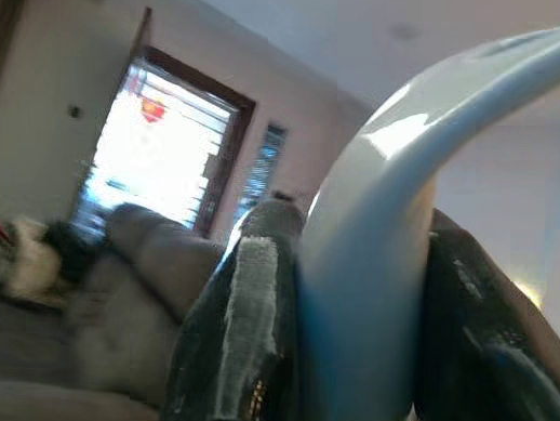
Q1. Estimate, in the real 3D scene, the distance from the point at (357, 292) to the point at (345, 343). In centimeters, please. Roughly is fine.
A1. Somewhere around 1 cm.

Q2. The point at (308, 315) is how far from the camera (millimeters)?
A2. Around 68 mm.

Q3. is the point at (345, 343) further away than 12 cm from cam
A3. no

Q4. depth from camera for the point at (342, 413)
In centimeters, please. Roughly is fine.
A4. 7 cm from the camera.

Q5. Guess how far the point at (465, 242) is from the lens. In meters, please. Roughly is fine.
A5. That's 0.07 m.

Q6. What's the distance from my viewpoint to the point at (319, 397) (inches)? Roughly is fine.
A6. It's about 3 in away.

